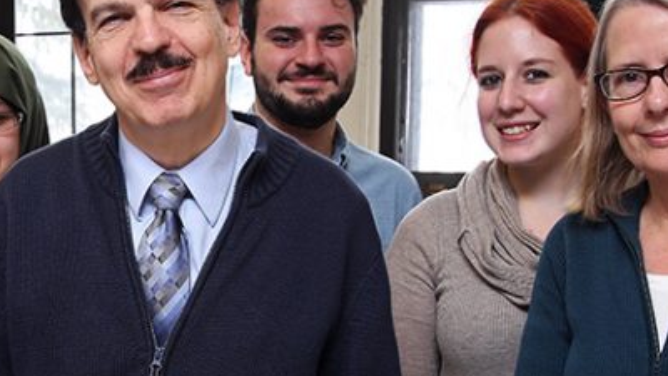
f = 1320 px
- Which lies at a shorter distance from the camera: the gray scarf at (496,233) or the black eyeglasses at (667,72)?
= black eyeglasses
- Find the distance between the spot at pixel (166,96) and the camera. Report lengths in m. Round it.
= 1.2
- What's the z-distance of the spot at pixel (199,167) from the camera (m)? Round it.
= 1.2
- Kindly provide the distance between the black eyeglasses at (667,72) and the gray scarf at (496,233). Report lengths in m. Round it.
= 0.3
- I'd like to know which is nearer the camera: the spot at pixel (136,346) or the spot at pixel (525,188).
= spot at pixel (136,346)
